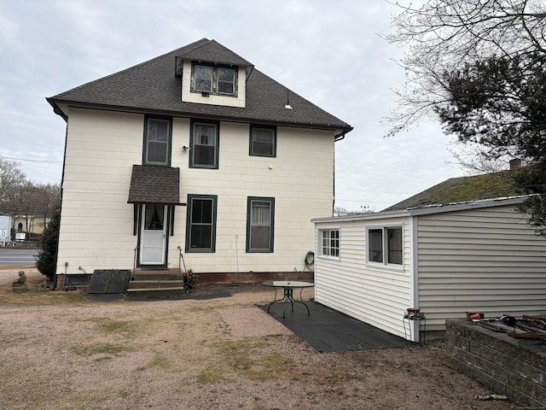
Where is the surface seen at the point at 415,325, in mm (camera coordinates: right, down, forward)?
(2241, 1905, 5359)

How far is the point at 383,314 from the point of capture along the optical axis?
6.13 meters

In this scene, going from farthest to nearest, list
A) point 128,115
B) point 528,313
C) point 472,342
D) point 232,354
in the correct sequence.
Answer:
point 128,115
point 528,313
point 232,354
point 472,342

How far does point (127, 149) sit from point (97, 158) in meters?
0.92

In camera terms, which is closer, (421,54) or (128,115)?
(421,54)

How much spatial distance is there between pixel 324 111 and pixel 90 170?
8509 mm

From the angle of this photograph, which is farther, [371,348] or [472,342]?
[371,348]

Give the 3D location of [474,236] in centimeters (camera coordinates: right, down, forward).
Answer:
(337, 52, 568)

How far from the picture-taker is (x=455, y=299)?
5.56 meters

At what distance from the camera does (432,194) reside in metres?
16.8

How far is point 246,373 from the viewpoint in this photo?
4125 mm

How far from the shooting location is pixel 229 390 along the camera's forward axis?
3.64 meters

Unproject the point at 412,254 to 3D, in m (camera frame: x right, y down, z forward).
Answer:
(2.21, 0.78, 5.38)

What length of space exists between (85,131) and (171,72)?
4.12 metres

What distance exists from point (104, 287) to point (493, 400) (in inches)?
370

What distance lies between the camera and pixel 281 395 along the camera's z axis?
11.7 ft

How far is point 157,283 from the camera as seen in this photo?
9758mm

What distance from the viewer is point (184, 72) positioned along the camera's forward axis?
1173 centimetres

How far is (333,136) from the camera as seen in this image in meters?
12.7

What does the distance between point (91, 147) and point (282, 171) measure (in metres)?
6.22

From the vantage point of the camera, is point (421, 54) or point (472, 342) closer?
point (472, 342)

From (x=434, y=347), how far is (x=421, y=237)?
1.66 metres

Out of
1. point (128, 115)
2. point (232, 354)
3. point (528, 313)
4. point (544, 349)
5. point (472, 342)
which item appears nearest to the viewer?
point (544, 349)
